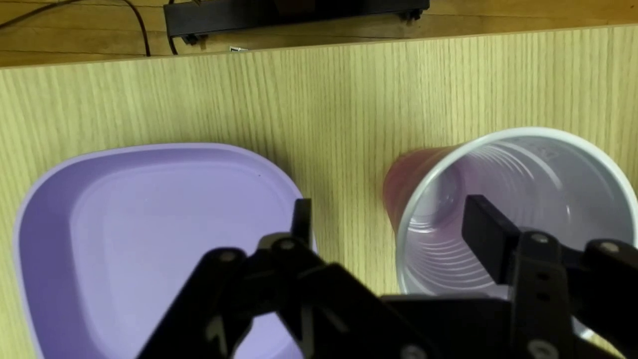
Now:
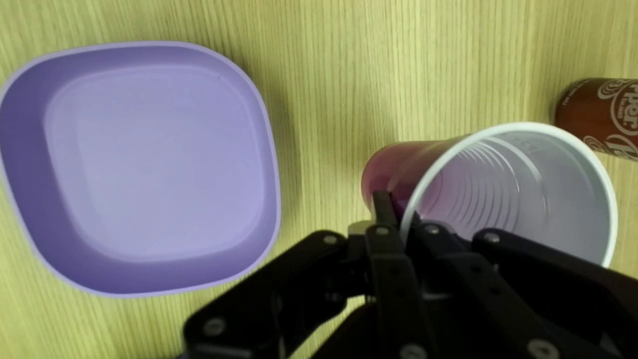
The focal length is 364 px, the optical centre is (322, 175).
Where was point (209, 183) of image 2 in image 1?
hidden
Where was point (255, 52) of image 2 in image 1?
[299, 148]
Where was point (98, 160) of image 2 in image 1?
[122, 259]
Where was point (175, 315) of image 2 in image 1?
out of view
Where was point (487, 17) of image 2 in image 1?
[559, 114]
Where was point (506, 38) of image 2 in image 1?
[581, 137]
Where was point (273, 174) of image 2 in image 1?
hidden
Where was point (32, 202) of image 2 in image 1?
[47, 307]
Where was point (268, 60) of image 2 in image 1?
[313, 156]
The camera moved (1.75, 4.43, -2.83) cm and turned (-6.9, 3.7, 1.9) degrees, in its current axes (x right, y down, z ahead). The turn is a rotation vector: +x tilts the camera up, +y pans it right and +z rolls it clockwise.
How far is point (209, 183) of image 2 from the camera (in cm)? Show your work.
Match in image 1: hidden, so can't triangulate
Depth by eye ≈ 29.2 cm
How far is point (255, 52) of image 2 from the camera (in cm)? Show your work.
Match in image 1: (299, 148)
Lens distortion: small
Without the rotation = (299, 148) rotated by (6.9, -3.7, -1.9) degrees = (273, 104)
Shift in y = 104 - 52 = 52 px
Pixels from centre = 104 - 175 = -71 px
Depth = (focal length · move down - pixels from centre · move ahead) / shift = (364 · 4.43 - (-71) · (-2.83)) / 52 = (1612.52 - 200.93) / 52 = 1411.59 / 52 = 27.1 cm
